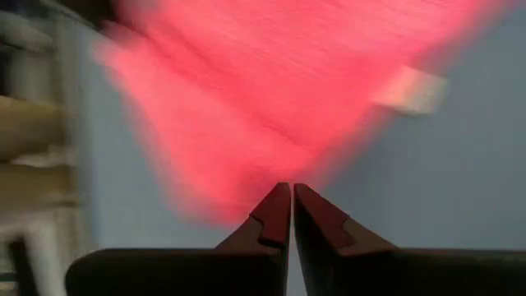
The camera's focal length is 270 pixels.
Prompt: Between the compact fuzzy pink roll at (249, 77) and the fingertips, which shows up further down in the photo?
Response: The fingertips are further down in the photo.

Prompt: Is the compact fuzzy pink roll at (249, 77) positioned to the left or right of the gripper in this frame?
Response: The compact fuzzy pink roll at (249, 77)? left.

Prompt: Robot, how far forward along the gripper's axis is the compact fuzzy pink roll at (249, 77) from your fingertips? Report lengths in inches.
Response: 2.2 inches in the pointing direction.

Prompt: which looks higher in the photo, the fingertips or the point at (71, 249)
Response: The fingertips are higher in the photo.

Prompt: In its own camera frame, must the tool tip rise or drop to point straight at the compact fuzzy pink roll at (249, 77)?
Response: Looks like up.

